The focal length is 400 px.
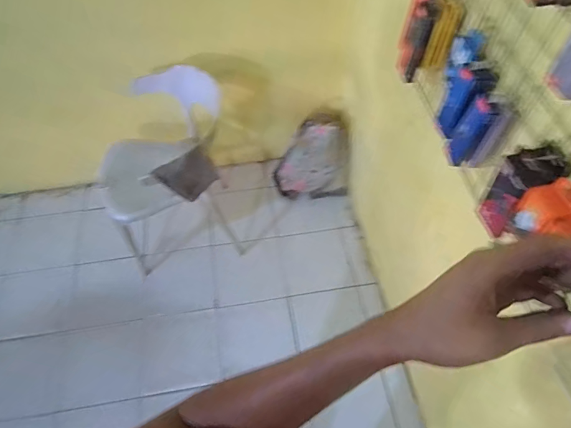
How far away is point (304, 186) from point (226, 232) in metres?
0.421

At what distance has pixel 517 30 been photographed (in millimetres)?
710

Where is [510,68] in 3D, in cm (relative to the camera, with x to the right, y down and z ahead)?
(41.4, -26.9, 74.1)

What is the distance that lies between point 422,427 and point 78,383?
1.261 meters

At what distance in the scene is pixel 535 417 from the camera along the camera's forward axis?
87.1 centimetres

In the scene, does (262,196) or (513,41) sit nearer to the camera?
(513,41)

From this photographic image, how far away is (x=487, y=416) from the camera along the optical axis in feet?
3.329

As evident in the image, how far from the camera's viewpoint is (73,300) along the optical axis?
1.717 metres

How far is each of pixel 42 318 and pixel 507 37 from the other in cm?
183.7

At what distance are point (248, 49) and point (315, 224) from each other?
31.79 inches

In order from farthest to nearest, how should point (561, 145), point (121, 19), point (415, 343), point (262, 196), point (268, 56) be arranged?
point (262, 196) > point (268, 56) > point (121, 19) > point (561, 145) > point (415, 343)

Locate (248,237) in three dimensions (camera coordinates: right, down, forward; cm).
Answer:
(-16.4, 10.7, 178.9)

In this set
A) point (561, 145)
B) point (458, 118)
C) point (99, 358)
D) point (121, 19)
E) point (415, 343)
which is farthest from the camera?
point (99, 358)

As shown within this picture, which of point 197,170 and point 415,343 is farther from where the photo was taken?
point 197,170

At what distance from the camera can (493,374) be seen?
0.967m

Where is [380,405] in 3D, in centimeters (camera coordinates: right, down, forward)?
(33.2, 66.8, 140.4)

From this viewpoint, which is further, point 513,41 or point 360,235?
point 360,235

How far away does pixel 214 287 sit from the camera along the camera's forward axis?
1.668m

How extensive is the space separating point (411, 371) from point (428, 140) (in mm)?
792

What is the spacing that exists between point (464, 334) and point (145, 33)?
1.391 meters

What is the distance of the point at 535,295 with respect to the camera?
0.291 m

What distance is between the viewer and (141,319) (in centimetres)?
165.2

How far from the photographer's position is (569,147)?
0.633m
